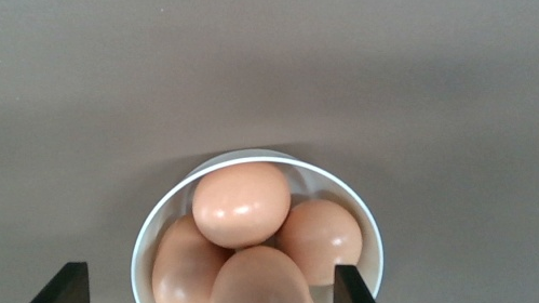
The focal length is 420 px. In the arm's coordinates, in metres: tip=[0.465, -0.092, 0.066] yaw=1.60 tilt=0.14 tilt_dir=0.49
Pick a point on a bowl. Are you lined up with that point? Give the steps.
Bowl: at (310, 181)
Going straight down, the gripper lands at: (214, 243)
Gap right in the picture: about 0.049 m
Gap up in the picture: about 0.018 m
Picture right, in the arm's axes = (cos(yaw), sin(yaw)) = (cos(1.60), sin(1.60)) = (-0.029, 1.000)
Picture up, in the arm's axes = (-sin(yaw), cos(yaw)) = (-1.000, -0.029)
Move = gap right * picture right + gap up * picture up = 0.049 * (-0.029, 1.000) + 0.018 * (-1.000, -0.029) = (-0.019, 0.048) m
New position = tip + move = (0.465, -0.092) + (-0.019, 0.048) = (0.446, -0.044) m
Distance to move = sqrt((-0.019)^2 + 0.048^2) = 0.052 m
Lined up (within 0.02 m)? 0.052 >= 0.02, so no
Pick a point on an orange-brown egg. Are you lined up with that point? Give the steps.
Orange-brown egg: at (188, 262)
Going straight down, the gripper lands at: (214, 243)
Gap right in the picture: about -0.012 m
Gap up in the picture: about -0.010 m
Picture right, in the arm's axes = (cos(yaw), sin(yaw)) = (cos(1.60), sin(1.60)) = (-0.029, 1.000)
Picture up, in the arm's axes = (-sin(yaw), cos(yaw)) = (-1.000, -0.029)
Move = gap right * picture right + gap up * picture up = -0.012 * (-0.029, 1.000) + (-0.010) * (-1.000, -0.029) = (0.010, -0.012) m
New position = tip + move = (0.465, -0.092) + (0.010, -0.012) = (0.475, -0.104) m
Distance to move = sqrt(0.010^2 + (-0.012)^2) = 0.016 m
Lined up (within 0.02 m)? 0.016 < 0.02, so yes
